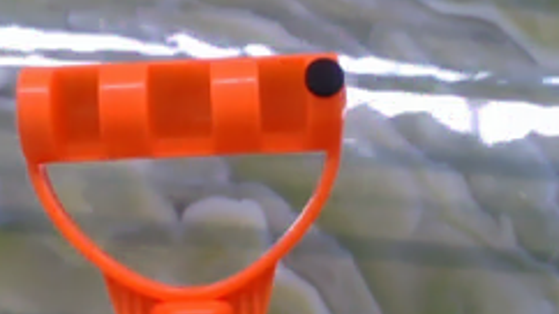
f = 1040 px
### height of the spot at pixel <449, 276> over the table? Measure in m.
It's 0.000 metres up.

